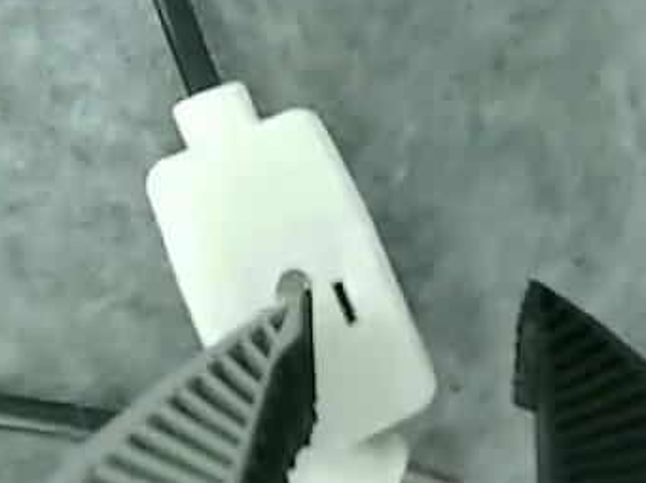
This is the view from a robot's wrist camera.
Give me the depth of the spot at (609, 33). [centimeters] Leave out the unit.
15.4
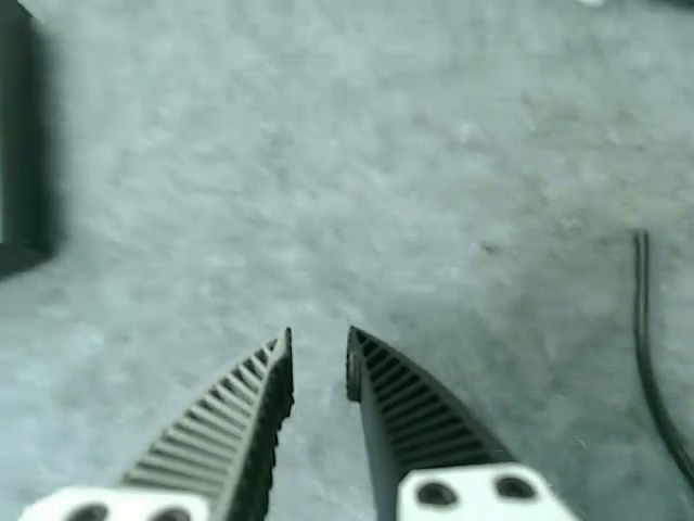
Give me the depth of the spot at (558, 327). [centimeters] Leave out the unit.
15.8
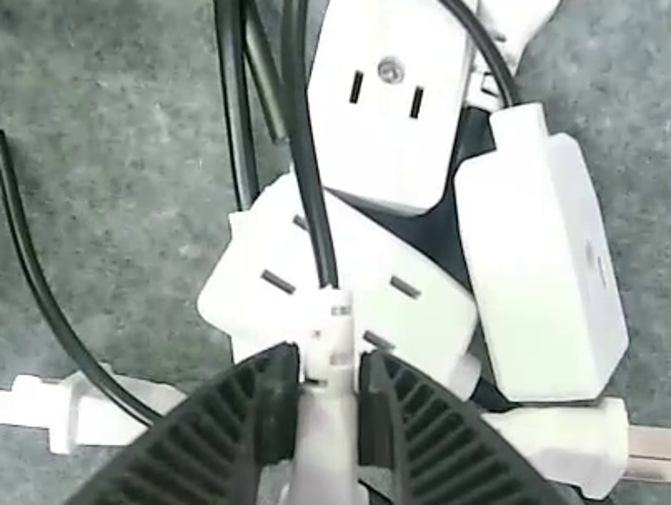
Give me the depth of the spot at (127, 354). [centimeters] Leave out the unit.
17.2
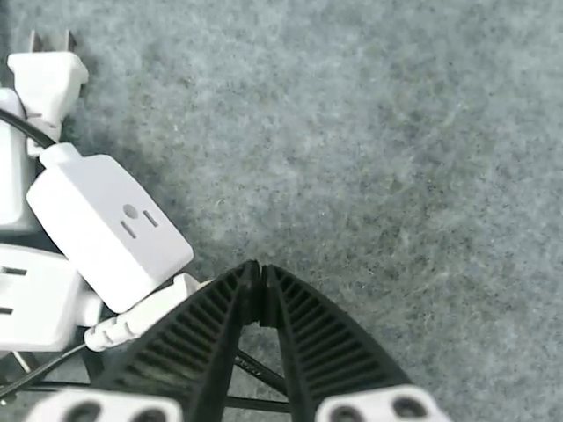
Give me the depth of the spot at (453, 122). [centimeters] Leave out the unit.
16.6
